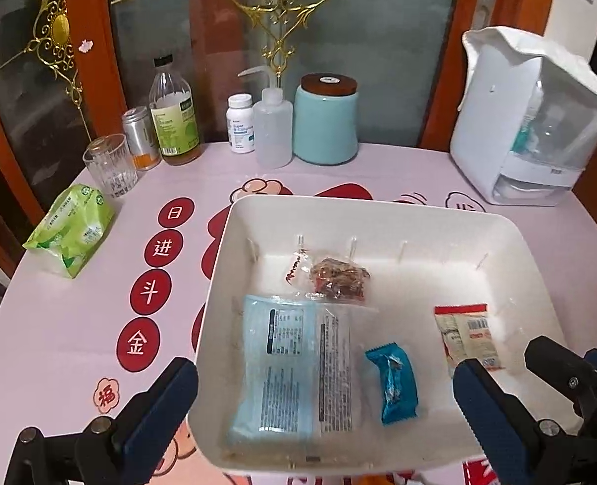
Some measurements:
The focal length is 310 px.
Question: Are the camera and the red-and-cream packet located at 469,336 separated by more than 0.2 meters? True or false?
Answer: True.

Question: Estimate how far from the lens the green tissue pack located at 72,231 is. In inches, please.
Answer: Roughly 13.4 inches.

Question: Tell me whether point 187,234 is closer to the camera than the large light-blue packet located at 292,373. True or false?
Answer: False.

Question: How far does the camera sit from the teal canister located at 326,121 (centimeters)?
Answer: Roughly 42.2 centimeters.

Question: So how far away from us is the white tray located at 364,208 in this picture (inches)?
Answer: Roughly 11.6 inches.

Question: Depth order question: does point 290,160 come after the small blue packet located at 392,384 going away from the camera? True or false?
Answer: True.

